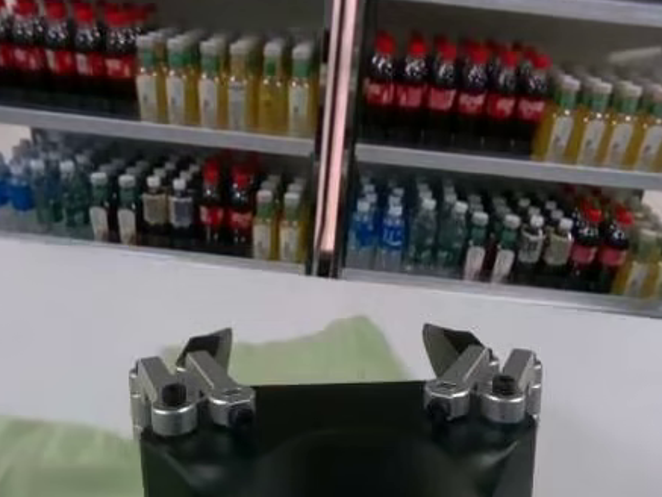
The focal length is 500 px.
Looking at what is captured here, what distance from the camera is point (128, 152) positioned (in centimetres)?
149.5

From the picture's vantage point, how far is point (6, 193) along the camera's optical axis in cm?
131.4

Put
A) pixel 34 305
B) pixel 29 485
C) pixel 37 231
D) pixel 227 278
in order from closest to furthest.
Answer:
1. pixel 29 485
2. pixel 34 305
3. pixel 227 278
4. pixel 37 231

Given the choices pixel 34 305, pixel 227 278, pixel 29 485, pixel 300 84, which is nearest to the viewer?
pixel 29 485

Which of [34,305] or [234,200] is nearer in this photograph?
[34,305]

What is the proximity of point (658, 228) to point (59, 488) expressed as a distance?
1.429m

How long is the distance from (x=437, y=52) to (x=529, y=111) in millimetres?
255

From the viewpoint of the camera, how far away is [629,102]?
44.52 inches

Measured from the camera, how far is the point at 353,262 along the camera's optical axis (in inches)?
51.14

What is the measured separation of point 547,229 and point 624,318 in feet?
2.914

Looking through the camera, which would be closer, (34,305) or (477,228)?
(34,305)

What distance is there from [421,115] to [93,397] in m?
1.050

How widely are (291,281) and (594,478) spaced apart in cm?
26.5

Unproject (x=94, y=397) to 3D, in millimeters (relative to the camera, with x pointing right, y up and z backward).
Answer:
(-138, -87, -292)

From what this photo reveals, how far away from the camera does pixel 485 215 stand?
1.252 m

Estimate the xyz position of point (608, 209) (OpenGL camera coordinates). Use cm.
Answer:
(72.4, 10.0, -129.4)

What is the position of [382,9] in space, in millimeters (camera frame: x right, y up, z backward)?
(139, 636, -1356)

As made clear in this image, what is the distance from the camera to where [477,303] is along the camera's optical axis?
43.0 cm

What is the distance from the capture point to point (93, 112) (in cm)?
122.5

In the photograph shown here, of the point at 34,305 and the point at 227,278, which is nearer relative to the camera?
the point at 34,305

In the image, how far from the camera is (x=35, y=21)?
1183 millimetres

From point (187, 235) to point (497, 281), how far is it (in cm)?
82.0

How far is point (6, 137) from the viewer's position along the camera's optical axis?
1526 millimetres
